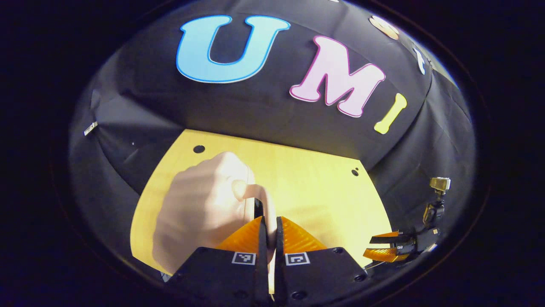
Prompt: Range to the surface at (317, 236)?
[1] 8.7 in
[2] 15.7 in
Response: [2] 15.7 in

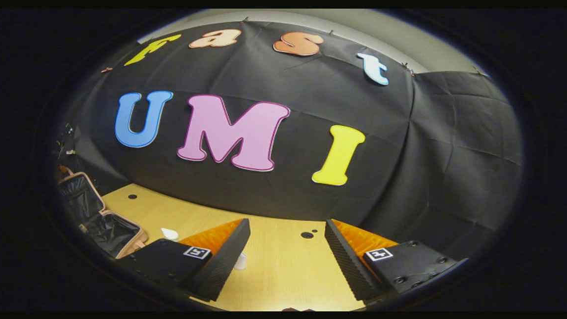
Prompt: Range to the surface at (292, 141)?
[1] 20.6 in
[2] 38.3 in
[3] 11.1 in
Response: [1] 20.6 in

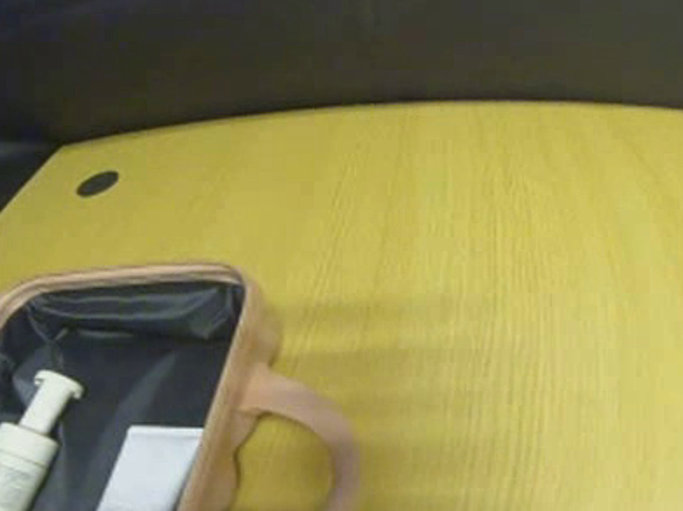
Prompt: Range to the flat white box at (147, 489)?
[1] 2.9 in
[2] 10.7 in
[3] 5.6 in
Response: [2] 10.7 in

